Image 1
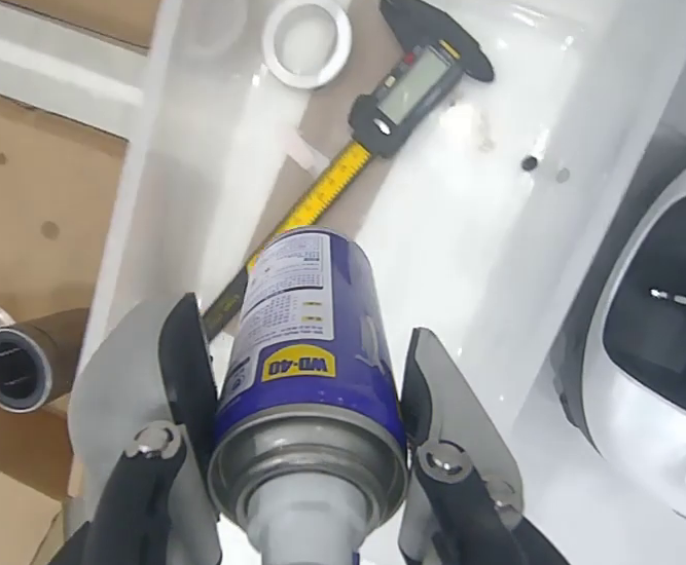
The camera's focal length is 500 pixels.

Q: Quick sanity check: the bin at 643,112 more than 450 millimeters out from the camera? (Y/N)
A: N
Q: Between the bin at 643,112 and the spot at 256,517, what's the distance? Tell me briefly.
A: approx 190 millimeters
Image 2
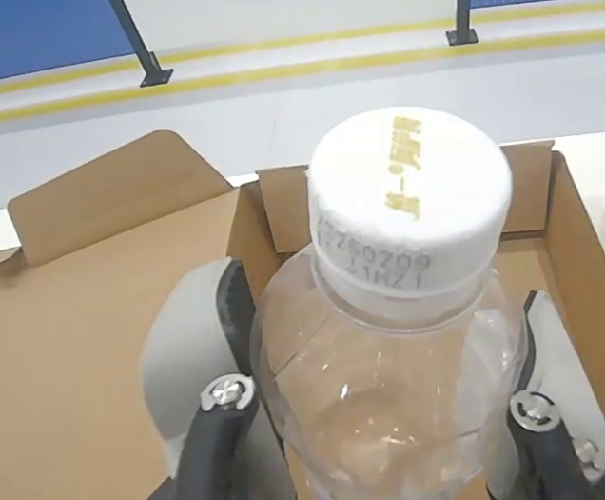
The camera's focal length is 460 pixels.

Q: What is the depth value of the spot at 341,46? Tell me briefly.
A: 2250 millimeters.
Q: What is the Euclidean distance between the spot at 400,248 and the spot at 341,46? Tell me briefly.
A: Just about 2390 millimeters.
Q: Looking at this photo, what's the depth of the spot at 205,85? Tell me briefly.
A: The depth is 2281 millimeters.
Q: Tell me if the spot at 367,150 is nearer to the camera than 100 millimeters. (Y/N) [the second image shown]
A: Y
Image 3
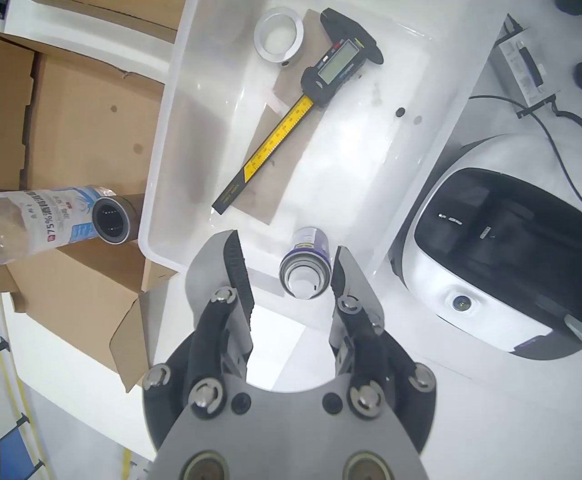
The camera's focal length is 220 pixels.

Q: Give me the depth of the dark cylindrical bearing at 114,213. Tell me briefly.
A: It's about 231 millimeters away.
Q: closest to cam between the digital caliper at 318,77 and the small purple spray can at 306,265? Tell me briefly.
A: The small purple spray can is the nearer one.
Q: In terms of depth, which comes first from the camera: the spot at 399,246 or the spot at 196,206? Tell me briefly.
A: The closer one is the spot at 196,206.
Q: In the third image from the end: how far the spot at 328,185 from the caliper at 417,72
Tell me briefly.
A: It's about 74 millimeters.
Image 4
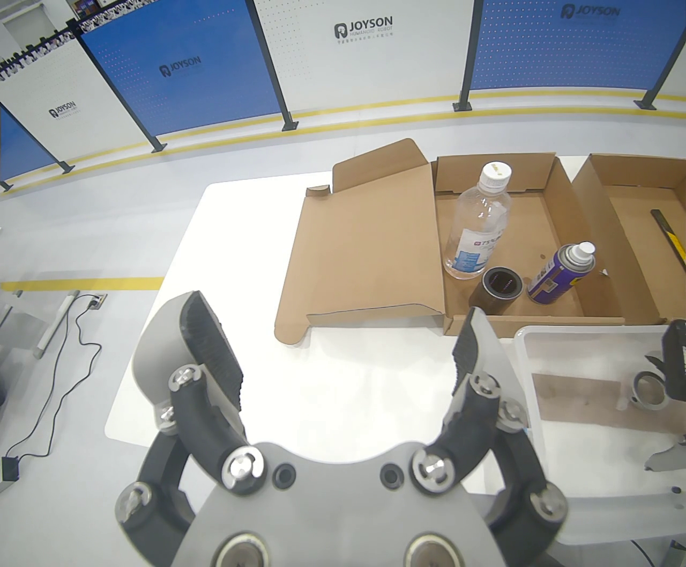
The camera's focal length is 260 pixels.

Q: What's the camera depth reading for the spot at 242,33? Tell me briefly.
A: Its depth is about 1750 millimeters.
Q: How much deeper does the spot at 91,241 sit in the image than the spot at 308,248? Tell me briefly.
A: 1492 millimeters, approximately.
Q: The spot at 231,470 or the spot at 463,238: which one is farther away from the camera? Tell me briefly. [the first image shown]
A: The spot at 463,238 is the more distant one.
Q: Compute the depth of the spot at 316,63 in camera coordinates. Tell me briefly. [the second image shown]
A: The camera is 2216 millimeters from the spot at 316,63.
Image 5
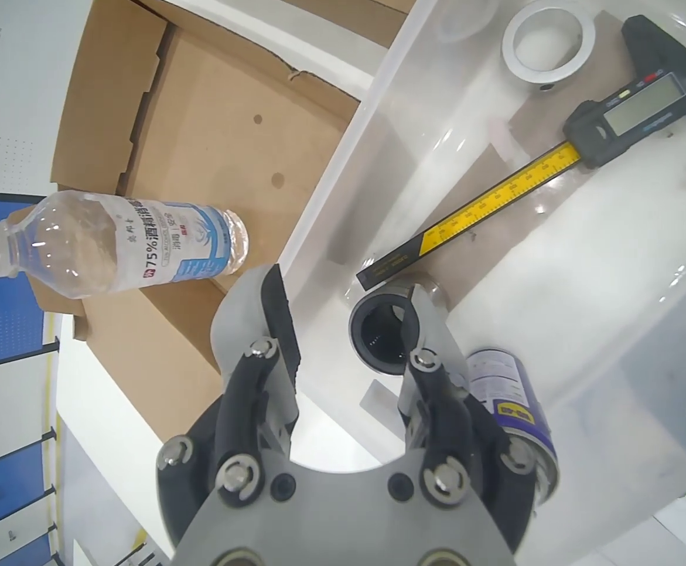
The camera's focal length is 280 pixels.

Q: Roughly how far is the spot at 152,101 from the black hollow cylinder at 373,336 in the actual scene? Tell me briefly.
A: Just about 356 millimeters.
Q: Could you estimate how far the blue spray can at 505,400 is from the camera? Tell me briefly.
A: About 138 millimeters.
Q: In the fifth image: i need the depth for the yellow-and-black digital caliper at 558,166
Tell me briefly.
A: It's about 162 millimeters away.
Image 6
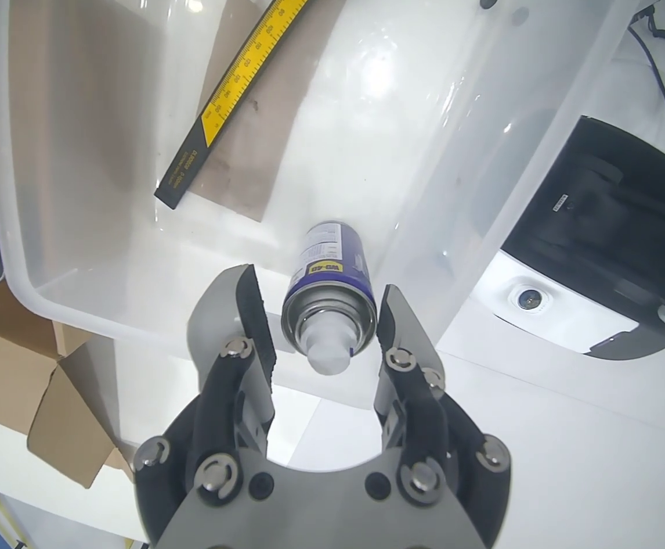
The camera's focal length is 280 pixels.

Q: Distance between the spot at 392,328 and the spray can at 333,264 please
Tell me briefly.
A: ~40 millimeters
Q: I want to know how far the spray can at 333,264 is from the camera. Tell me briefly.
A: 129 millimeters, roughly.
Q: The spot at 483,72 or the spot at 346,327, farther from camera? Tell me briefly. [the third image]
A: It's the spot at 483,72.
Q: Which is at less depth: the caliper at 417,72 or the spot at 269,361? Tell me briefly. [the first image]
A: The spot at 269,361 is nearer.
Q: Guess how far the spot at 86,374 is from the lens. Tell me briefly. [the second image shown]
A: The camera is 292 millimeters from the spot at 86,374.
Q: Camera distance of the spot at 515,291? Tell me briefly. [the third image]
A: Maybe 599 millimeters.
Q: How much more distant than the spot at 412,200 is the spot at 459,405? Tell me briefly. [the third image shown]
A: The spot at 459,405 sits 935 millimeters further back.
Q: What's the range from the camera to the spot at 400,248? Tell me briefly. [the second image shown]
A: The camera is 71 millimeters from the spot at 400,248.
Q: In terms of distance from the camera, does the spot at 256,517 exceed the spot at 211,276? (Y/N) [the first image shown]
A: N
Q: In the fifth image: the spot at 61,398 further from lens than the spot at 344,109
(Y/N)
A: Y
